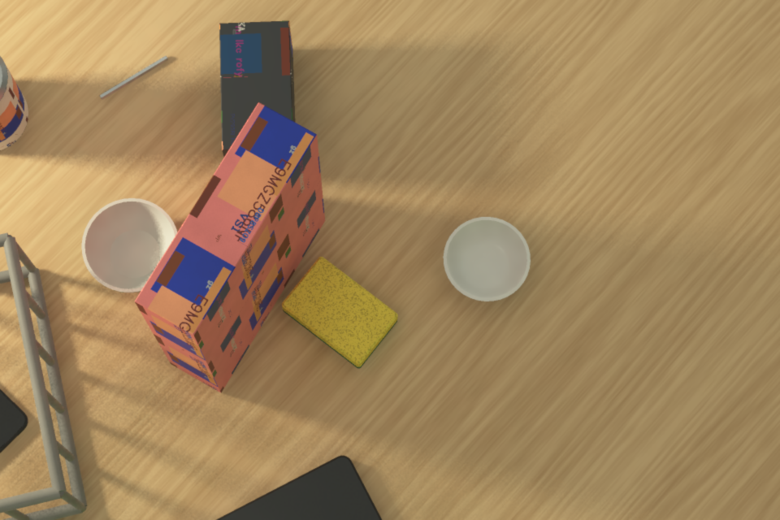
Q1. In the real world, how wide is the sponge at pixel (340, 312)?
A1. 0.06 meters

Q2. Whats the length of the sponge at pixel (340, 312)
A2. 0.09 meters

